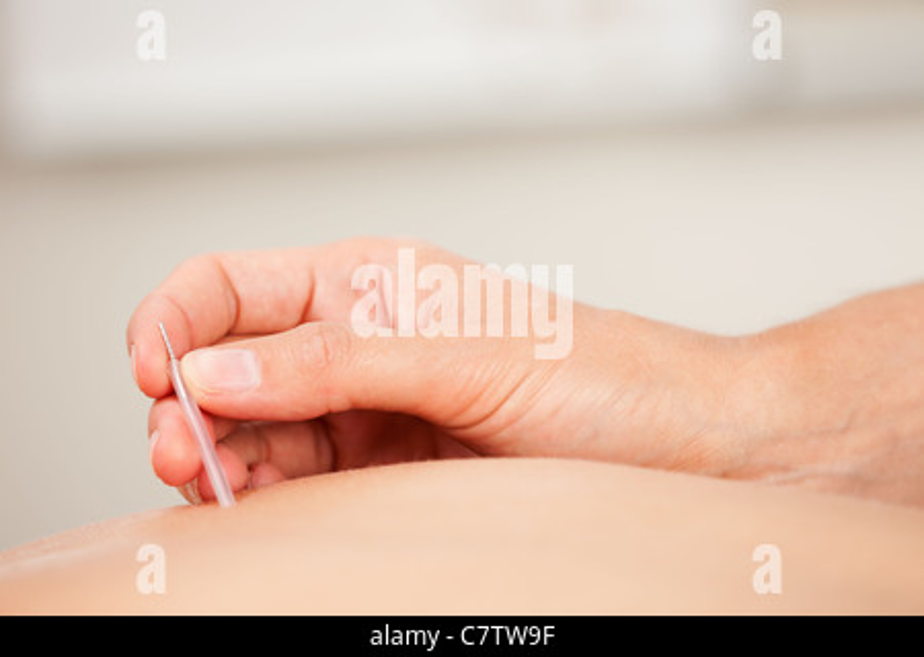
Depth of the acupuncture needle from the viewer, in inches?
13.0 inches.
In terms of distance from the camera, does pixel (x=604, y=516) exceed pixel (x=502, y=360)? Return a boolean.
False
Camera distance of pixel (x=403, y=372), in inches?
13.5 inches.
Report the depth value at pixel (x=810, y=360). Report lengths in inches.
14.7 inches.
